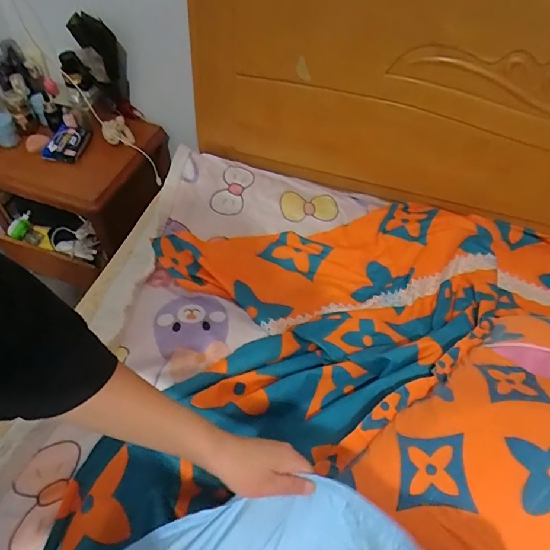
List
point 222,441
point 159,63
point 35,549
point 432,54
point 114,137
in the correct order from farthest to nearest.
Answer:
1. point 114,137
2. point 159,63
3. point 432,54
4. point 35,549
5. point 222,441

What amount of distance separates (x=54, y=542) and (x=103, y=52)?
44.08 inches

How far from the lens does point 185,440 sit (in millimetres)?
409

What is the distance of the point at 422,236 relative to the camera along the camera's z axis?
103.7cm

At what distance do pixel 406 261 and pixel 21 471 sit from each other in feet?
2.793

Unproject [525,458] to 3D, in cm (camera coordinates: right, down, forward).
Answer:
(31.8, 23.3, 54.3)

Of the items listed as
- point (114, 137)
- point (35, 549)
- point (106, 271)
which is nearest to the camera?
point (35, 549)

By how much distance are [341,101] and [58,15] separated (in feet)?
2.636

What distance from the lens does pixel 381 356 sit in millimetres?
764

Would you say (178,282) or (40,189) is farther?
(40,189)

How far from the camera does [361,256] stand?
39.80 inches

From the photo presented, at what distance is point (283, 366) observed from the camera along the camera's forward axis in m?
0.798

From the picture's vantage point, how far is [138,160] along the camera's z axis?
1257 mm

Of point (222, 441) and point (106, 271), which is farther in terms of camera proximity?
point (106, 271)

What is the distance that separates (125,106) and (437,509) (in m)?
1.273

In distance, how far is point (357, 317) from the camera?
870 millimetres

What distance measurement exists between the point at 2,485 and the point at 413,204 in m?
1.042

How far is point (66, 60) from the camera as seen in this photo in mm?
1207

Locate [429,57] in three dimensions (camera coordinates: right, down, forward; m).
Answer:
(0.310, -0.434, 0.855)

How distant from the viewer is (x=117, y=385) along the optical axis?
398 mm

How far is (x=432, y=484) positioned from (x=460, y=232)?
2.222ft

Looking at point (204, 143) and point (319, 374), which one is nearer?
point (319, 374)

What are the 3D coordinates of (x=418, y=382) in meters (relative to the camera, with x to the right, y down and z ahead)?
(0.231, 0.174, 0.691)
